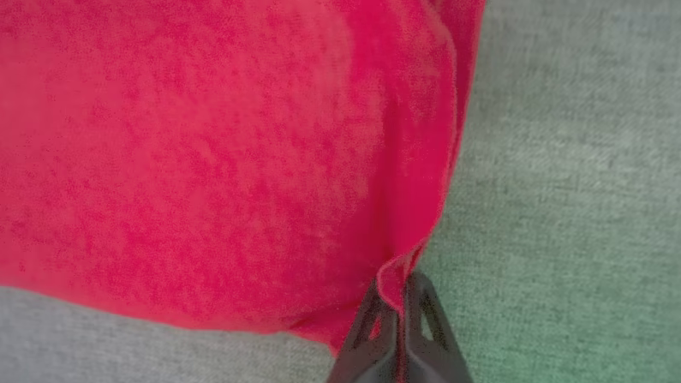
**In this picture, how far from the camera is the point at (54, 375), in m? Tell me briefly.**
The point at (54, 375) is at a depth of 0.140 m.

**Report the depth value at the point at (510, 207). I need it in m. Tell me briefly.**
The distance from the camera to the point at (510, 207) is 0.105 m.

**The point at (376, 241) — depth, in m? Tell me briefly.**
Measured from the camera, the point at (376, 241) is 0.110 m away.

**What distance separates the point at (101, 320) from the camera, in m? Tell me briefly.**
The depth of the point at (101, 320) is 0.135 m.

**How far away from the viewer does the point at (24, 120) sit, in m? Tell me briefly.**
Along the camera's viewing axis, the point at (24, 120) is 0.132 m out.

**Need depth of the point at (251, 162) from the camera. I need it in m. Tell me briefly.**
The point at (251, 162) appears at a camera distance of 0.117 m.

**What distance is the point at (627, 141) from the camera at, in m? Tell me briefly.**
Looking through the camera, the point at (627, 141) is about 0.098 m away.

